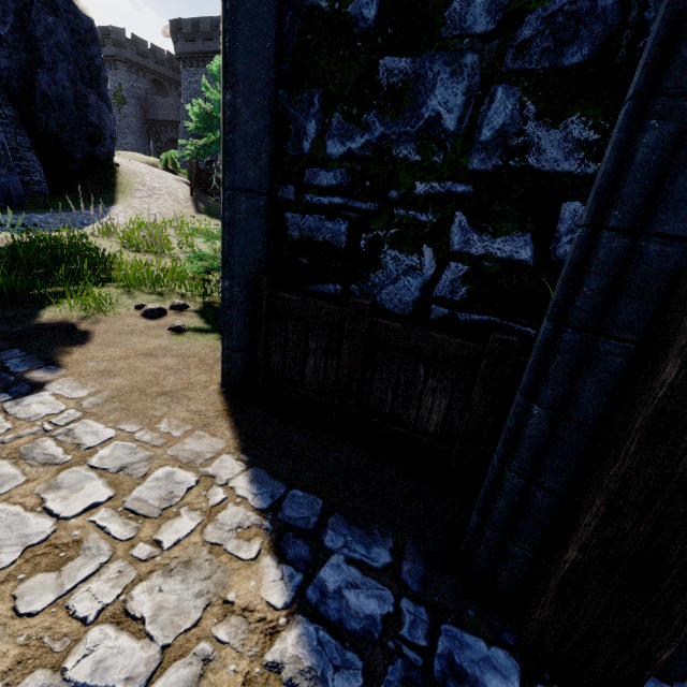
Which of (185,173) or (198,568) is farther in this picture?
(185,173)

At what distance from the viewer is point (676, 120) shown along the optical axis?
1045 millimetres

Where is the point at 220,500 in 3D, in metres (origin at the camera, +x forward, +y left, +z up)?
(2.13, 0.76, -0.98)

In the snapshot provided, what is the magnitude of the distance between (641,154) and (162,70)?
63365 mm

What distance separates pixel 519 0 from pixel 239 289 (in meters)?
2.50

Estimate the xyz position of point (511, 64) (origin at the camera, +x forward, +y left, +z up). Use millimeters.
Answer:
(1887, -923, 1530)

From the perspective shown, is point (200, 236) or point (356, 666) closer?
point (356, 666)

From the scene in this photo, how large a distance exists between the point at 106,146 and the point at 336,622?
24.9 meters

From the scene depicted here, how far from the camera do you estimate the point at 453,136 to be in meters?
2.10

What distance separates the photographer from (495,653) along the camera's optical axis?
1.57m

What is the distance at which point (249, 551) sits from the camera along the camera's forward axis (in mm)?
1859

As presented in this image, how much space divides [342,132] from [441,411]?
2.11 metres

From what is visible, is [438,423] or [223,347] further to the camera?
[223,347]

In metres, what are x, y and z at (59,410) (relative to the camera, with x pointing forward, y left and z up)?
(2.71, 2.24, -0.53)

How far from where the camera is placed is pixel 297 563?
6.02 feet

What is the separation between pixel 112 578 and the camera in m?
1.64

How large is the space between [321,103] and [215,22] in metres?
47.3

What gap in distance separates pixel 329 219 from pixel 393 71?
38.6 inches

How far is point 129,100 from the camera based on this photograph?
44.2m

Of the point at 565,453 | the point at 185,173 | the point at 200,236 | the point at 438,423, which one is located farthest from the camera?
the point at 185,173

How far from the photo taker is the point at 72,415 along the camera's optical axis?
267cm

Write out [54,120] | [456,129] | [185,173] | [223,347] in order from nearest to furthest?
1. [456,129]
2. [223,347]
3. [54,120]
4. [185,173]

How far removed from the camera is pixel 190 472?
2.31 metres
